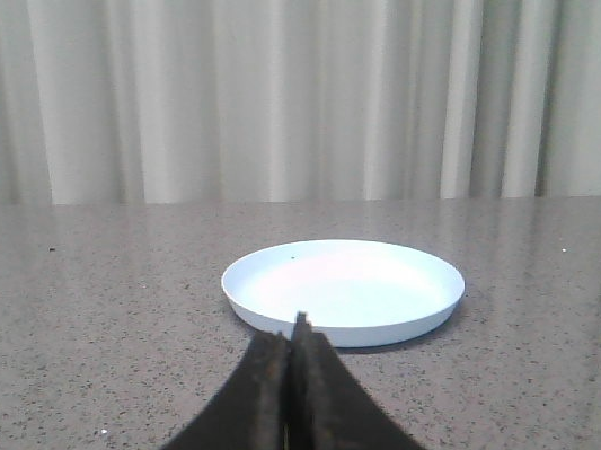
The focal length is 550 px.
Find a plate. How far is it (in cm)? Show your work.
Position in the image: (364, 292)
Edges: (226, 293), (461, 293)
Apparent span = 461 - 226 = 235 px
Physical span: about 17.4 cm
Distance from the camera = focal length * physical span / apparent span = 550 * 17.4 / 235 = 40.7 cm
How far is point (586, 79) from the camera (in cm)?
75.1
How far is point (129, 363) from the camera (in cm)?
34.6
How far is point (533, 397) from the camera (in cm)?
30.5
